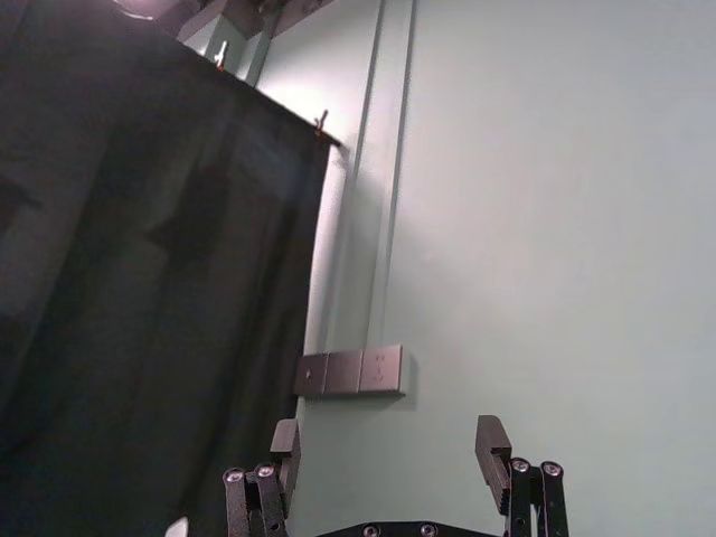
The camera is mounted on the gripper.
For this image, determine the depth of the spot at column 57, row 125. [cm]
77.4 centimeters
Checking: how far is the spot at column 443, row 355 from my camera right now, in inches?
31.8 inches
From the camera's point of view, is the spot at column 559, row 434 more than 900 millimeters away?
No
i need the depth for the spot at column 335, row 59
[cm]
152.8 centimeters
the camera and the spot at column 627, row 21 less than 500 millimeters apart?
No
